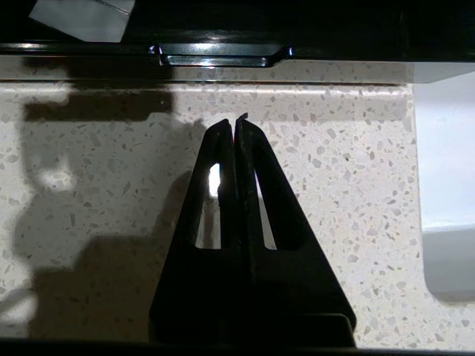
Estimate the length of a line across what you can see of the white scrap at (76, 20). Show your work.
Physical span ≈ 3.9 cm
Edges: (35, 20), (128, 20)
Span in the image = 128 − 35 = 93 px
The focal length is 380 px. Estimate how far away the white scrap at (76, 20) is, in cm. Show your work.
Depth = focal length × physical span / span in the image = 380 × 3.9 / 93 = 15.9 cm
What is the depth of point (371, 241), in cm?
18.8
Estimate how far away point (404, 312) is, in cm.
18.8
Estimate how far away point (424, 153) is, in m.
0.334
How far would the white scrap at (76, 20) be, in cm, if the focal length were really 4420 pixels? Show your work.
Depth = focal length × physical span / span in the image = 4420 × 3.9 / 93 = 185.4 cm
